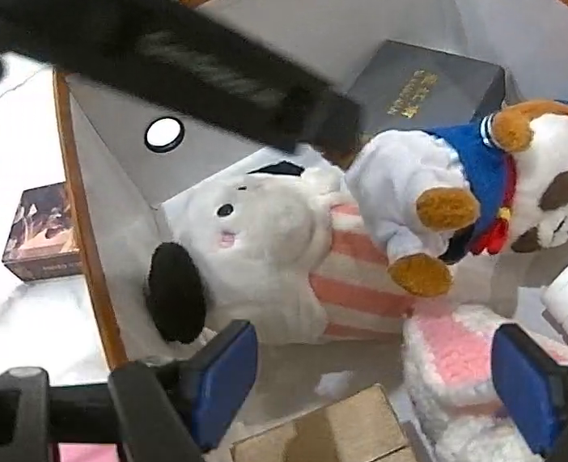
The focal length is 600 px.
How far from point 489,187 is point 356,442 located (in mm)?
100

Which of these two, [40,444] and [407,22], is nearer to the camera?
[40,444]

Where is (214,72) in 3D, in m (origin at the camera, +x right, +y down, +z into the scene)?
(-0.013, -0.029, 0.108)

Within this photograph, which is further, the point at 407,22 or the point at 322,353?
the point at 407,22

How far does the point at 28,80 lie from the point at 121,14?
0.47 meters

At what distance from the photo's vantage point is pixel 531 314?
9.95 inches

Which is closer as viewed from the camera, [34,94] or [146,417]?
[146,417]

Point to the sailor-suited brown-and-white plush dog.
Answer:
[492,188]

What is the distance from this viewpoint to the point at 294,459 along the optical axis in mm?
197

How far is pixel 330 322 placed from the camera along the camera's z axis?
239 millimetres

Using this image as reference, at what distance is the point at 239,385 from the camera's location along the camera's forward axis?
4.58 inches

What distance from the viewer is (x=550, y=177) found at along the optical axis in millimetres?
212

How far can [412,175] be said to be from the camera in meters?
0.20

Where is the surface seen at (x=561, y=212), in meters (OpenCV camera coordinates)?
(0.109, -0.007, 0.222)

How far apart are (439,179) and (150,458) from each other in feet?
0.47

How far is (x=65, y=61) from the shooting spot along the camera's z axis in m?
0.09

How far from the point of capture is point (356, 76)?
13.58 inches

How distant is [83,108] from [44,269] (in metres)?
0.11
